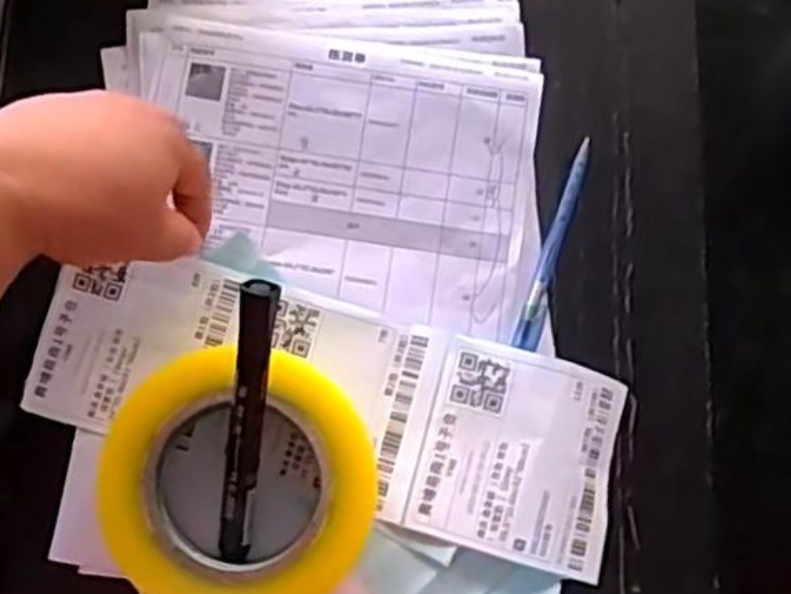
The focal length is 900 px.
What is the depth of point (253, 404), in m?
0.402
